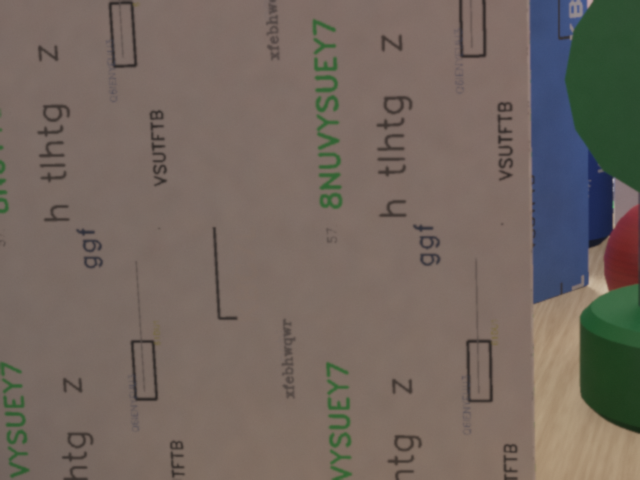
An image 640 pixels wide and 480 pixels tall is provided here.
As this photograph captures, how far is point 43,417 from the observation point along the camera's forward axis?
1.395 ft

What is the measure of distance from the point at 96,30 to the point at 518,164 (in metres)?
0.116

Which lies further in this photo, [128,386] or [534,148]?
[534,148]

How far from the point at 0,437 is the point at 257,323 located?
82mm

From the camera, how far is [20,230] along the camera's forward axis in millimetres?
415

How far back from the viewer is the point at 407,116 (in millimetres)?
394

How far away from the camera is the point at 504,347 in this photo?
1.319 feet

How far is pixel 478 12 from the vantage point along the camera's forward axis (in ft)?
1.266

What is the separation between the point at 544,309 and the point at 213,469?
0.954 ft

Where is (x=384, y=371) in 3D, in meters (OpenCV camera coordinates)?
(0.017, 0.035, 0.408)

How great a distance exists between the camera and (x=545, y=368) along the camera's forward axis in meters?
0.588

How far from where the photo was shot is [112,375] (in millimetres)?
420

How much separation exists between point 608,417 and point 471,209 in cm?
14.8

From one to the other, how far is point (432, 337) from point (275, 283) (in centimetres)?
4.4

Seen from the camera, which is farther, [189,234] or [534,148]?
[534,148]

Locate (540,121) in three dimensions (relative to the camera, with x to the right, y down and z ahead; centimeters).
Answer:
(9.8, -5.3, 67.6)

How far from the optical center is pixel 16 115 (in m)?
0.409

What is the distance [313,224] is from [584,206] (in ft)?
1.088

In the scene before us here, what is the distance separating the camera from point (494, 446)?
0.408 m

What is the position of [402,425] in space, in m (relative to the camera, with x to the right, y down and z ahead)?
(0.022, 0.050, 0.410)

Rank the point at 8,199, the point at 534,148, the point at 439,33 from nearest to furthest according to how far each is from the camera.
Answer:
the point at 439,33, the point at 8,199, the point at 534,148

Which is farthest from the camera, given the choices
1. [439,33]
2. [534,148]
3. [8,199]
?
[534,148]
